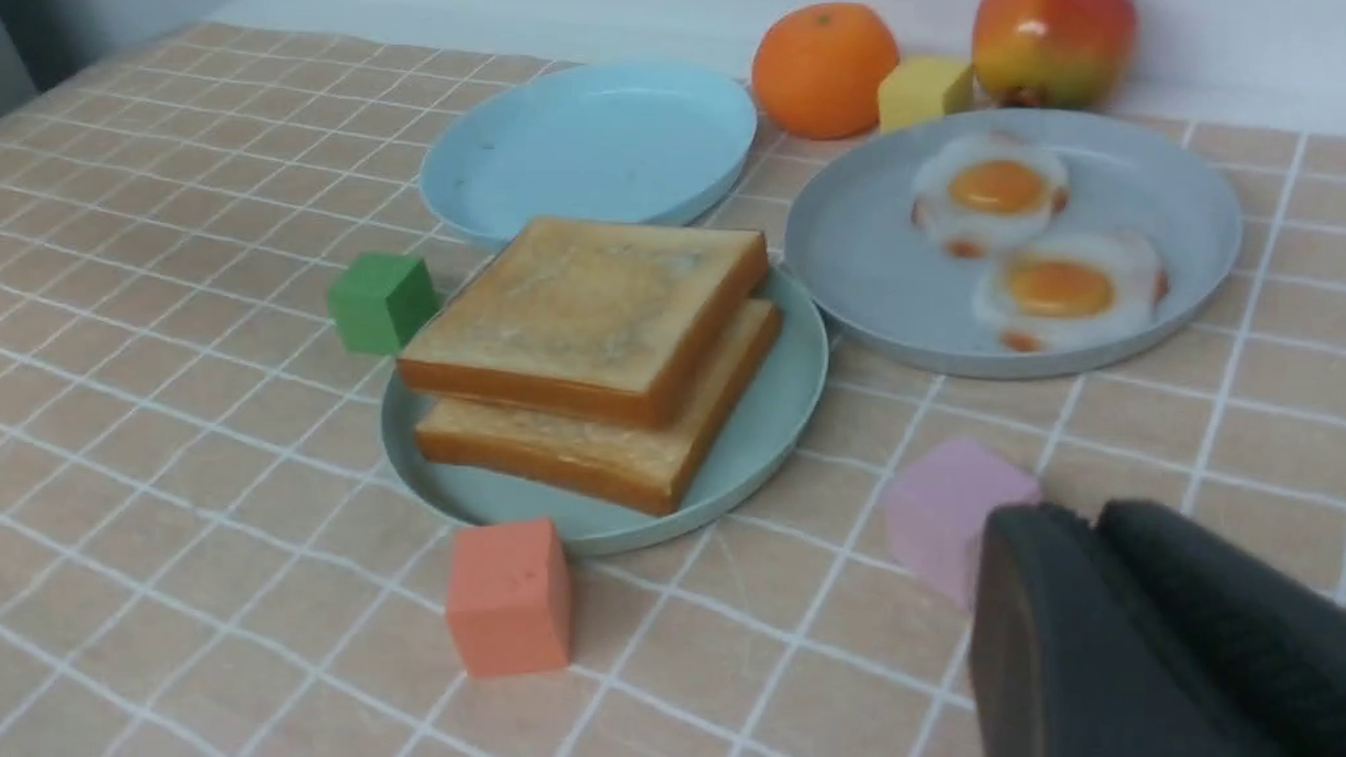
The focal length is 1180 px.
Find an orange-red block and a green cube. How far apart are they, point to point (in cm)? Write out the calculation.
Orange-red block: pixel (511, 588), depth ≈ 38.4 cm
Green cube: pixel (384, 300), depth ≈ 53.4 cm
Difference across the image ≈ 11.7 cm
Depth difference = 53.4 − 38.4 = 15.0 cm
Total distance = √(difference across the image² + depth difference²) = √(11.7² + 15.0²) = 19.0 cm
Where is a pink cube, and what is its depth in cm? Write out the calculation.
Pixel: (960, 483)
Edges: (914, 572), (990, 451)
Span in pixels = √((990 − 914)² + (572 − 451)²) = 143 px
Physical span ≈ 4.7 cm
Distance = focal length × physical span ÷ span in pixels = 1180 × 4.7 ÷ 143 = 38.8 cm
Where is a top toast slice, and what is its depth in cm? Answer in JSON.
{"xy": [575, 335], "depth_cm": 46.1}
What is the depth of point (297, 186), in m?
0.709
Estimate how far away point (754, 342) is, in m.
0.485
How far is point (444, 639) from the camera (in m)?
0.415
